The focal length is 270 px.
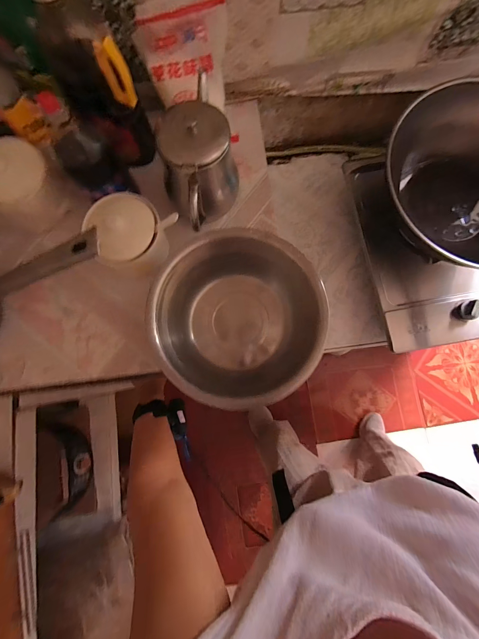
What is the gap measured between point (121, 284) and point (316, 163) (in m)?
0.569

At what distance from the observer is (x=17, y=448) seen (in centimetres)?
50.0

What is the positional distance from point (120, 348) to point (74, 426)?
0.507m

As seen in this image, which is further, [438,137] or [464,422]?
[464,422]

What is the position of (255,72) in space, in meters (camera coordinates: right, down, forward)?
(0.028, -0.436, 0.480)

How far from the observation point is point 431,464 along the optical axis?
1162 mm

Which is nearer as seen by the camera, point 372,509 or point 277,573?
point 277,573

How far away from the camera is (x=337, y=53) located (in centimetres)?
46.8

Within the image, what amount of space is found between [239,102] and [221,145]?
0.245m

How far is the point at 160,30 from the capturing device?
0.404 m

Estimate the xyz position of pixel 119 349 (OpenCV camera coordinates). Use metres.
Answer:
(-0.196, 0.049, 0.448)

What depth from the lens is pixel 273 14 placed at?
40.4 centimetres

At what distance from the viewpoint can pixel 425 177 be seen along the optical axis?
55.4 cm

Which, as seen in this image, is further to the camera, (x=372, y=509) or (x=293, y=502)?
(x=293, y=502)

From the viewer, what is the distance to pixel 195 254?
40.9cm

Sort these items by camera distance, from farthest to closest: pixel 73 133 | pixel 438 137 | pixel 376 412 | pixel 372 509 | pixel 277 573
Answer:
1. pixel 376 412
2. pixel 438 137
3. pixel 372 509
4. pixel 73 133
5. pixel 277 573

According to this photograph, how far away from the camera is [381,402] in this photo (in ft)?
4.016

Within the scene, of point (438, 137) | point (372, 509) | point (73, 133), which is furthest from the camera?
point (438, 137)

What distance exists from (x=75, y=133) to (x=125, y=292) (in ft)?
0.709

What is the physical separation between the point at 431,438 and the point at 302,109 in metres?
1.365

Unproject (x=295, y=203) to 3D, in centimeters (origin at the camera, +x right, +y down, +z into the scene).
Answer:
(13.6, -28.3, 66.5)

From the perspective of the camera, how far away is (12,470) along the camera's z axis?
48.0 cm

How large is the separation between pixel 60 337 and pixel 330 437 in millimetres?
1137
